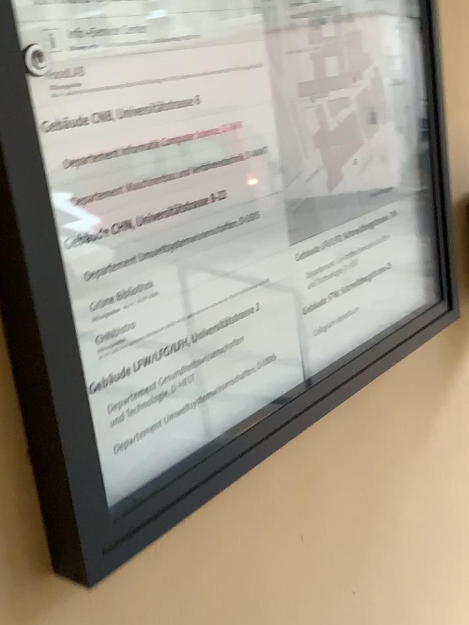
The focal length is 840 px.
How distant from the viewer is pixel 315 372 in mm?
1306

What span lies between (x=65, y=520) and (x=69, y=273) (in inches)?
10.5

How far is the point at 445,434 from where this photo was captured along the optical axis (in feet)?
5.80

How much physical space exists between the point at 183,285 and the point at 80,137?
240 millimetres

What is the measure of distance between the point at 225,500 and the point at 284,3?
71 centimetres

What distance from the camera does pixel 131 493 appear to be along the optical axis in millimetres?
1009

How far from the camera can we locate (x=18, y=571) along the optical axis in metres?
0.92

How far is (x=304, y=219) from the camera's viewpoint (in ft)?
4.12

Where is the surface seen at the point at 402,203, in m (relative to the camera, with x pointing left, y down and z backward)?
(-0.29, -0.19, -1.47)

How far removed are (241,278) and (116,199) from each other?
25 cm

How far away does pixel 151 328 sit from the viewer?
3.32 ft

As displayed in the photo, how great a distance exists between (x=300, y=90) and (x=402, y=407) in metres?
0.68

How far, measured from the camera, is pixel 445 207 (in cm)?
168

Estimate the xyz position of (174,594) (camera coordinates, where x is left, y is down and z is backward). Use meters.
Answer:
(0.08, 0.37, -1.13)

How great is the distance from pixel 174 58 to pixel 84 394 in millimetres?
418

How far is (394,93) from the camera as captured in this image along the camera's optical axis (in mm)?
1427

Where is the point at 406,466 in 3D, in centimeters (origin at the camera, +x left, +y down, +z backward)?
(-33, 29, -164)

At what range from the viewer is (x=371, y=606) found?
61.4 inches
